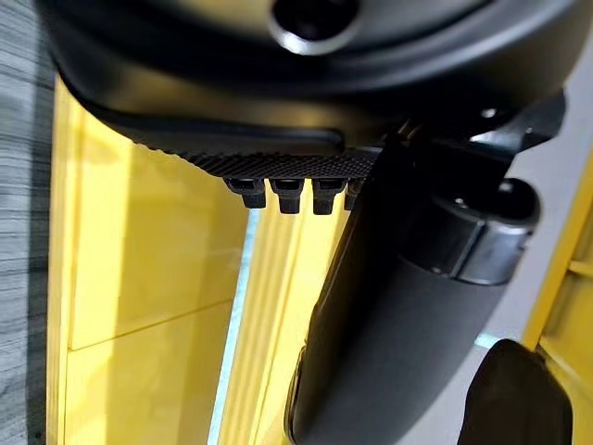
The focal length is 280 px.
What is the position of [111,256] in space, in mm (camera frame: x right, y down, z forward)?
(-362, 38, 519)

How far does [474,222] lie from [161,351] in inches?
31.89

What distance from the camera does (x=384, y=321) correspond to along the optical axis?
0.243 ft

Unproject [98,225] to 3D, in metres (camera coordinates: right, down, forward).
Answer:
(-0.361, -0.016, 0.485)

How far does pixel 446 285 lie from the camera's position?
0.219ft

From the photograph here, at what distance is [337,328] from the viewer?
0.271ft

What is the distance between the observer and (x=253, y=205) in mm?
173

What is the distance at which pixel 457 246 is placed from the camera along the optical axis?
0.062 m

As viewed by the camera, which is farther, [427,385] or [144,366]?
[144,366]

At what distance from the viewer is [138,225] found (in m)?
0.545

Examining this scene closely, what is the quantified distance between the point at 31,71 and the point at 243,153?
672 millimetres

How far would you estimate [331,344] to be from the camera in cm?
8.6

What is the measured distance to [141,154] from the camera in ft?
1.674

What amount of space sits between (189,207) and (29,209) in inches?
11.24

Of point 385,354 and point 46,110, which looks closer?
point 385,354

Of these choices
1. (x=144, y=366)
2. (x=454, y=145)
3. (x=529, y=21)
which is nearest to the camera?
(x=529, y=21)

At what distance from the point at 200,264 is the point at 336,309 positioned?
0.710m

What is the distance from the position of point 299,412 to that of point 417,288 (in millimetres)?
68

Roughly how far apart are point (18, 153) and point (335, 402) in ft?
2.307

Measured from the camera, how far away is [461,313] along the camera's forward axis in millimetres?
71

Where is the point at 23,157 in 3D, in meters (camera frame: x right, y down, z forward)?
(-0.522, -0.143, 0.511)

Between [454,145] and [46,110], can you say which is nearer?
[454,145]

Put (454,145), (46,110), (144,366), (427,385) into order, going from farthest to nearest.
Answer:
(144,366), (46,110), (427,385), (454,145)
